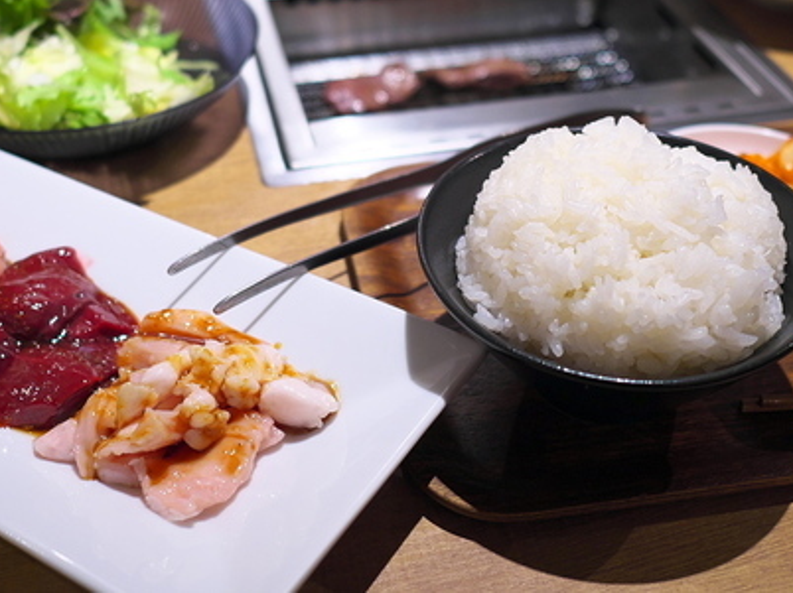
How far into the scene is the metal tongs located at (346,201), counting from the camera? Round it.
0.44 m
